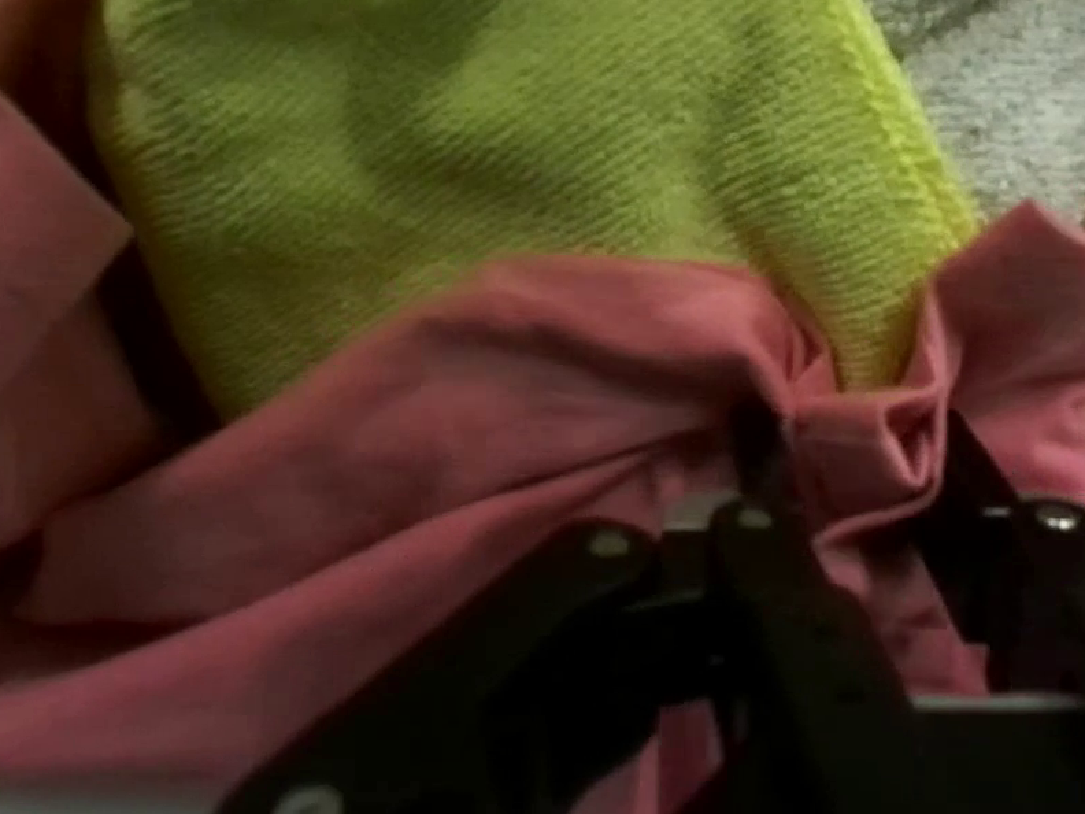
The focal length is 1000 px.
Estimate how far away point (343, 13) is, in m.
0.134
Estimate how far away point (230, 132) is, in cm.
13.9
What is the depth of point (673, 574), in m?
0.124
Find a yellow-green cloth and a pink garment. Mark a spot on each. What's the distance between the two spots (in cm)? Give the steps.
Yellow-green cloth: pixel (470, 48), depth ≈ 14.0 cm
Pink garment: pixel (97, 603), depth ≈ 15.7 cm
Gap across the image ≈ 10.2 cm
Depth gap = 15.7 - 14.0 = 1.7 cm
Distance = sqrt(gap across the image^2 + depth gap^2) = sqrt(10.2^2 + 1.7^2) = 10.3 cm
